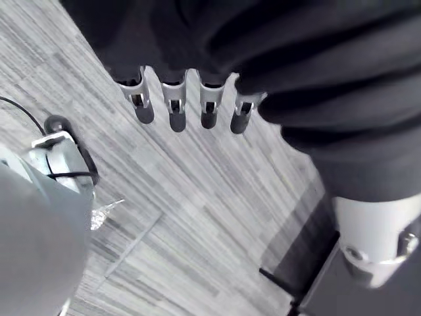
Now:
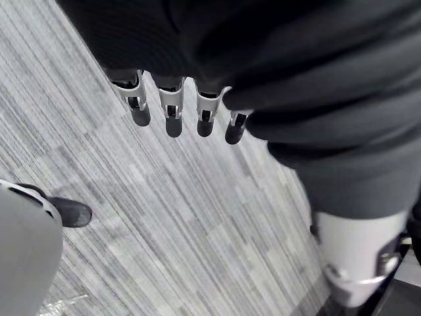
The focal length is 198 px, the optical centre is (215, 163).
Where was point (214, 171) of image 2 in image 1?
hidden
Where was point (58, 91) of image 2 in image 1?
out of view
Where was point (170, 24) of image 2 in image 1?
on the gripper
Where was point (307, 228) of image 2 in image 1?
hidden
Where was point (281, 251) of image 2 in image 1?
[274, 165]
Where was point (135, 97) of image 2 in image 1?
on the gripper
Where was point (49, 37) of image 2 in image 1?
out of view
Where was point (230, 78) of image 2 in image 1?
on the gripper
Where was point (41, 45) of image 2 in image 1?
out of view
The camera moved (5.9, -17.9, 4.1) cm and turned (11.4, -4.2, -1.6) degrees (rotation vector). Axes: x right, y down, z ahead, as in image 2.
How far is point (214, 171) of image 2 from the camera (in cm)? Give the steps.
Same point in image 1: hidden, so can't triangulate
Estimated depth ≈ 72.7 cm
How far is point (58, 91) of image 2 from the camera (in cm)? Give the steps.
Same point in image 1: out of view, so can't triangulate
Estimated depth ≈ 52.7 cm
